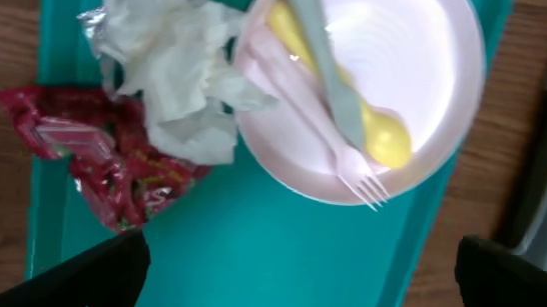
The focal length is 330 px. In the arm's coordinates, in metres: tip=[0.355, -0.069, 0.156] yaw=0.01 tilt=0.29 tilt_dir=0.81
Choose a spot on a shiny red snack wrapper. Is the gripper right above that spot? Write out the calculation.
Shiny red snack wrapper: pixel (101, 155)
Going straight down, the gripper lands at: (261, 128)
Offset right in the image ≈ -0.098 m
Offset up in the image ≈ -0.008 m
Image right, in the arm's axes = (cos(yaw), sin(yaw)) = (cos(0.01), sin(0.01)) = (1.000, 0.010)
Image up, in the arm's axes = (-sin(yaw), cos(yaw)) = (-0.010, 1.000)
Move = offset right × image right + offset up × image up = -0.098 × (1.000, 0.010) + (-0.008) × (-0.010, 1.000) = (-0.098, -0.009) m
Target = tip + move = (0.355, -0.069) + (-0.098, -0.009) = (0.257, -0.078) m
Length of the move = √((-0.098)² + (-0.009)²) = 0.098 m
Lined up (within 0.02 m)? 0.098 ≥ 0.02, so no
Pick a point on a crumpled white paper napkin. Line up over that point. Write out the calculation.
Crumpled white paper napkin: pixel (172, 61)
Going straight down, the gripper lands at: (261, 128)
Offset right in the image ≈ -0.051 m
Offset up in the image ≈ 0.049 m
Image right, in the arm's axes = (cos(yaw), sin(yaw)) = (cos(0.01), sin(0.01)) = (1.000, 0.010)
Image up, in the arm's axes = (-sin(yaw), cos(yaw)) = (-0.010, 1.000)
Move = offset right × image right + offset up × image up = -0.051 × (1.000, 0.010) + 0.049 × (-0.010, 1.000) = (-0.051, 0.048) m
Target = tip + move = (0.355, -0.069) + (-0.051, 0.048) = (0.304, -0.021) m
Length of the move = √((-0.051)² + 0.048²) = 0.070 m
Lined up already (within 0.02 m)? 0.070 ≥ 0.02, so no
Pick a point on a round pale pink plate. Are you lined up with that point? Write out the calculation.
Round pale pink plate: pixel (403, 41)
Going straight down, the gripper lands at: (261, 128)
Offset right in the image ≈ 0.106 m
Offset up in the image ≈ 0.063 m
Image right, in the arm's axes = (cos(yaw), sin(yaw)) = (cos(0.01), sin(0.01)) = (1.000, 0.010)
Image up, in the arm's axes = (-sin(yaw), cos(yaw)) = (-0.010, 1.000)
Move = offset right × image right + offset up × image up = 0.106 × (1.000, 0.010) + 0.063 × (-0.010, 1.000) = (0.105, 0.064) m
Target = tip + move = (0.355, -0.069) + (0.105, 0.064) = (0.460, -0.005) m
Length of the move = √(0.105² + 0.064²) = 0.123 m
Lined up (within 0.02 m)? 0.123 ≥ 0.02, so no
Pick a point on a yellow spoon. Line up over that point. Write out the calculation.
Yellow spoon: pixel (389, 139)
Going straight down, the gripper lands at: (261, 128)
Offset right in the image ≈ 0.099 m
Offset up in the image ≈ -0.012 m
Image right, in the arm's axes = (cos(yaw), sin(yaw)) = (cos(0.01), sin(0.01)) = (1.000, 0.010)
Image up, in the arm's axes = (-sin(yaw), cos(yaw)) = (-0.010, 1.000)
Move = offset right × image right + offset up × image up = 0.099 × (1.000, 0.010) + (-0.012) × (-0.010, 1.000) = (0.099, -0.011) m
Target = tip + move = (0.355, -0.069) + (0.099, -0.011) = (0.454, -0.080) m
Length of the move = √(0.099² + (-0.011)²) = 0.100 m
Lined up already (within 0.02 m)? 0.100 ≥ 0.02, so no
